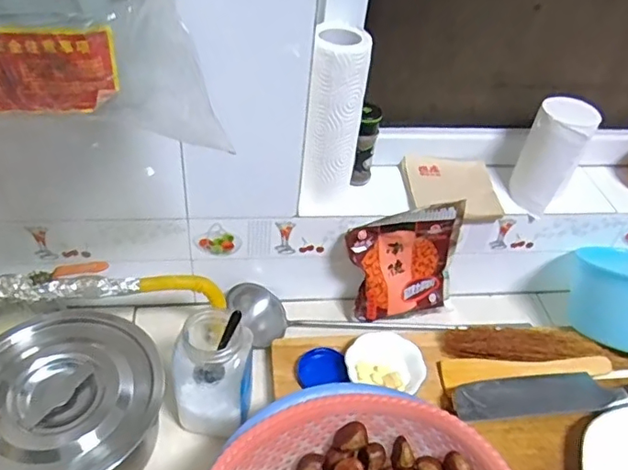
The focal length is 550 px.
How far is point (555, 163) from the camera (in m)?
0.667
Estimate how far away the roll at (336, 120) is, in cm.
63.9
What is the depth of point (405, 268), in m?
0.704
